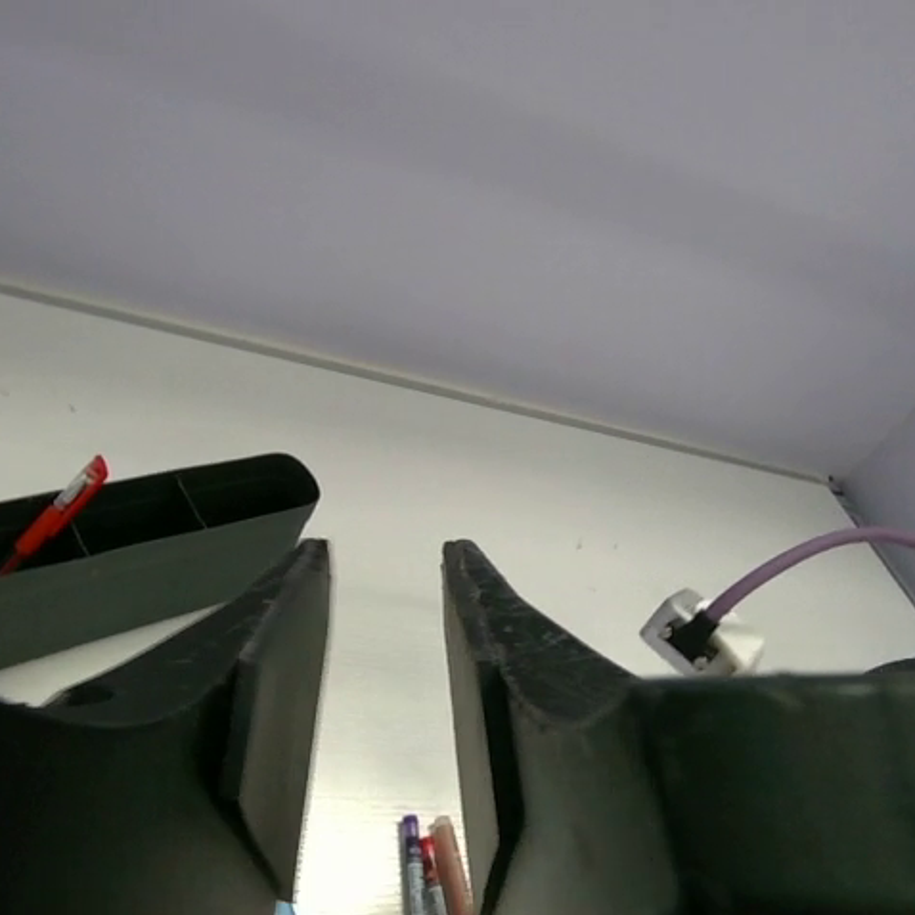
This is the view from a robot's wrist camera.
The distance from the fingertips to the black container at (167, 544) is 30.3cm.
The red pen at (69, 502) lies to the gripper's left.
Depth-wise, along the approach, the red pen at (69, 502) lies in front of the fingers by 15.9cm.
